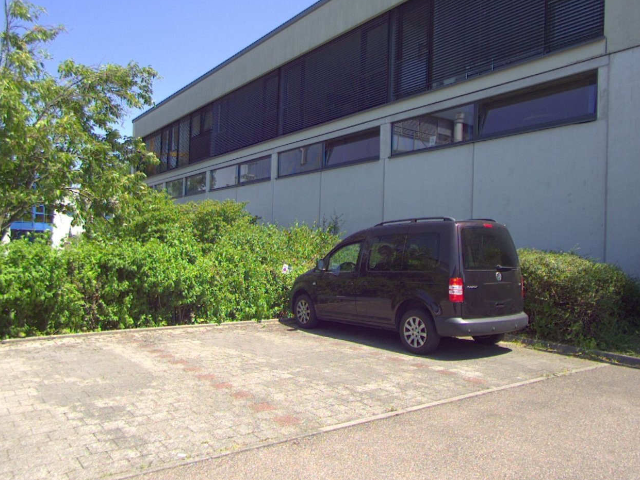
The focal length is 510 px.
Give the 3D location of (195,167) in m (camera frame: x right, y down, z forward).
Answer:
(-6.11, -3.41, 24.40)

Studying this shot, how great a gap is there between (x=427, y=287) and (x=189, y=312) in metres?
4.39

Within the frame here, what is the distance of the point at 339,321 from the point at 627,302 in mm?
4724

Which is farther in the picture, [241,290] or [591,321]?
[241,290]

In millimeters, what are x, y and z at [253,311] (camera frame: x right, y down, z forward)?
(-1300, 1335, 9827)

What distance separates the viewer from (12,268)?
711 centimetres

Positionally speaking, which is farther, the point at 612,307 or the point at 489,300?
the point at 612,307

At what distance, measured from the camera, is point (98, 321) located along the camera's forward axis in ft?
27.7

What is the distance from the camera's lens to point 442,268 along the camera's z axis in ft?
23.0

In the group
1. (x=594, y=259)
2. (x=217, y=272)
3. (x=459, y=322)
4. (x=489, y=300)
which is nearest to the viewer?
(x=459, y=322)

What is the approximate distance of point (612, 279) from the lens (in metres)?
8.20

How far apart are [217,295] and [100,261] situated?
7.23 feet

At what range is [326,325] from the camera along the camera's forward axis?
932cm

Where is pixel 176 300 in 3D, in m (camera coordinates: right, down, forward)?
(-2.60, 1.05, 8.92)

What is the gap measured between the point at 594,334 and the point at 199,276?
6309 mm

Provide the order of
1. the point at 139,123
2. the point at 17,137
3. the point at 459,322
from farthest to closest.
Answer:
the point at 139,123 > the point at 17,137 > the point at 459,322

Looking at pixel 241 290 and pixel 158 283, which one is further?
pixel 241 290

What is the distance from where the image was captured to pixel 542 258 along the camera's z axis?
8388mm

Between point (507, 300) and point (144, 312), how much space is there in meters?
5.75

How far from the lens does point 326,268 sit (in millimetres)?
8967

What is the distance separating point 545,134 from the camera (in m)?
10.9

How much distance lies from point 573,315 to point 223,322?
561 centimetres

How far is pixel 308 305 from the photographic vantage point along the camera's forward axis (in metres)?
9.16
